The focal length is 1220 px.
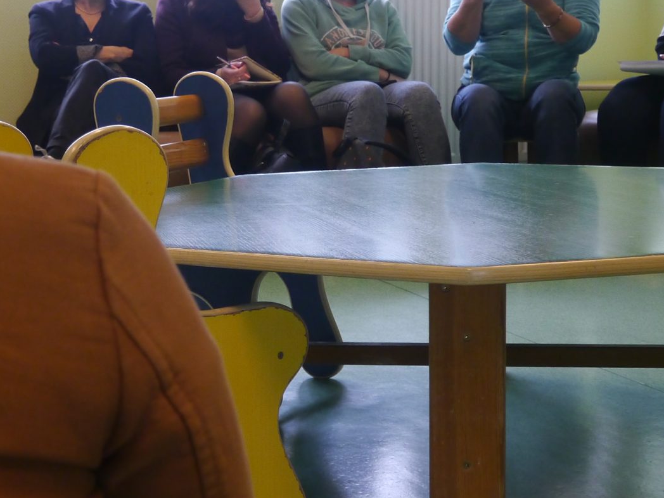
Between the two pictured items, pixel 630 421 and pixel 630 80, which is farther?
pixel 630 80

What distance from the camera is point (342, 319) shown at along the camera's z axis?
11.3ft

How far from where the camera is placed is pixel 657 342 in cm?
319

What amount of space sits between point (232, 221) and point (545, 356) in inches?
24.1

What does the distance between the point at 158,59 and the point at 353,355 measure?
2.60 meters

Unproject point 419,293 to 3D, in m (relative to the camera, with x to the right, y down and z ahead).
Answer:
(0.27, 0.14, 3.87)

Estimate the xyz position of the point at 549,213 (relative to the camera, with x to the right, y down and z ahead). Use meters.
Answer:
(0.37, -0.06, 2.17)

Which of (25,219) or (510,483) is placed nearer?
(25,219)

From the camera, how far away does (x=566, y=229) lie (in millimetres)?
1978

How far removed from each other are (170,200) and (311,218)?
0.42m

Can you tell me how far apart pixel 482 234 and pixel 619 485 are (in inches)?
22.9

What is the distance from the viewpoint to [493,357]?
172cm

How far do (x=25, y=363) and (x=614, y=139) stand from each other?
4324 mm

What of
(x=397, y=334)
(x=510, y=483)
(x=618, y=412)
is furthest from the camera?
(x=397, y=334)

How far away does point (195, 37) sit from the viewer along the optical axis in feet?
15.0

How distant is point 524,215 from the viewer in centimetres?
214

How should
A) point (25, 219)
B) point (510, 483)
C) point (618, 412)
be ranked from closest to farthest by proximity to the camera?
point (25, 219), point (510, 483), point (618, 412)

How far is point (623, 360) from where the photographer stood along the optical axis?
2.24m

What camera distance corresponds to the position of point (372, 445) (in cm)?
241

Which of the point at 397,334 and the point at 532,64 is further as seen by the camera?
the point at 532,64

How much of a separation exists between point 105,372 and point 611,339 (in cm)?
278

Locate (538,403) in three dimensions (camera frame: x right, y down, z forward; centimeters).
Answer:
(44, 33, 270)

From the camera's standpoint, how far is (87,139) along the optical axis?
170 centimetres
